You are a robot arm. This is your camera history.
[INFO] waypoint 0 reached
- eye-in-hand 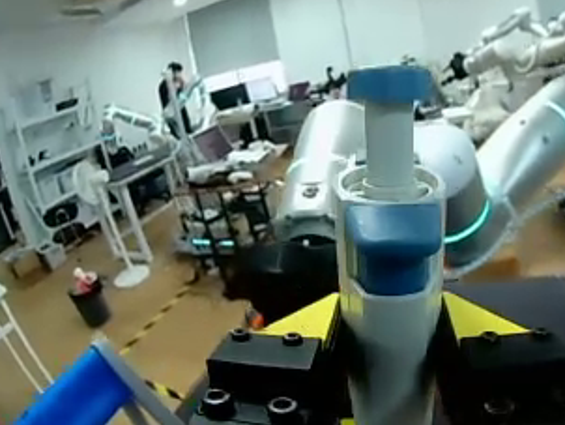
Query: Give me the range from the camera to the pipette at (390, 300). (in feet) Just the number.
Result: 0.3
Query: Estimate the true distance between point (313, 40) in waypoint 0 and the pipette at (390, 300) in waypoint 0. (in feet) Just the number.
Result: 18.5
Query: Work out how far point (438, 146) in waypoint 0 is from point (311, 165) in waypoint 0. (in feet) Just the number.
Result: 0.4
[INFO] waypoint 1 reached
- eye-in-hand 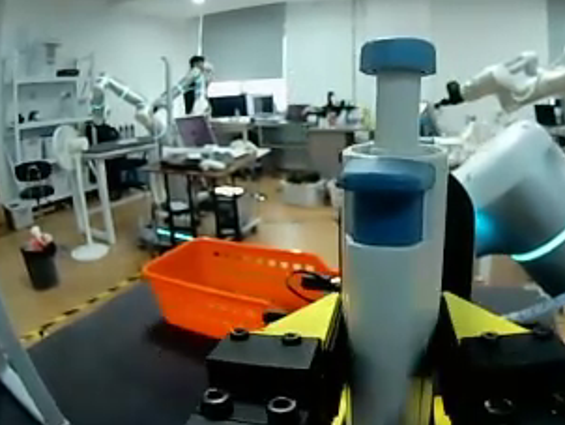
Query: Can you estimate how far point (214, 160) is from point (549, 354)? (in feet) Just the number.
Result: 6.7
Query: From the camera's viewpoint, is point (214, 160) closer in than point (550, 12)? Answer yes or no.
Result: yes
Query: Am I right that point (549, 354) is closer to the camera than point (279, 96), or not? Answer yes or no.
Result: yes
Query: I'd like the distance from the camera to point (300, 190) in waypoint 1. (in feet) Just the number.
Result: 12.8
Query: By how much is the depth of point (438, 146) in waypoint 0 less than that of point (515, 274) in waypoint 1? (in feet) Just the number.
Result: 5.9
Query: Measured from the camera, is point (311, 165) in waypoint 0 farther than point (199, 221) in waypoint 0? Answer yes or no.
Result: no
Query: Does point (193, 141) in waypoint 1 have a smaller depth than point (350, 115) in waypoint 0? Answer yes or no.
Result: no
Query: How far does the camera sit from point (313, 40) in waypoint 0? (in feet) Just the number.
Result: 17.0
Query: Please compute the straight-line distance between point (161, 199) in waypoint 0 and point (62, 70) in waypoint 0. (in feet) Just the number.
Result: 6.8
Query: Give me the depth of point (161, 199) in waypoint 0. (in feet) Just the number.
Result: 16.1
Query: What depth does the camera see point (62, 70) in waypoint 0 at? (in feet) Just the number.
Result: 13.9
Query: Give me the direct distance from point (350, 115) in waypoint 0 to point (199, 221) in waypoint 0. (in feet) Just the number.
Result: 8.6
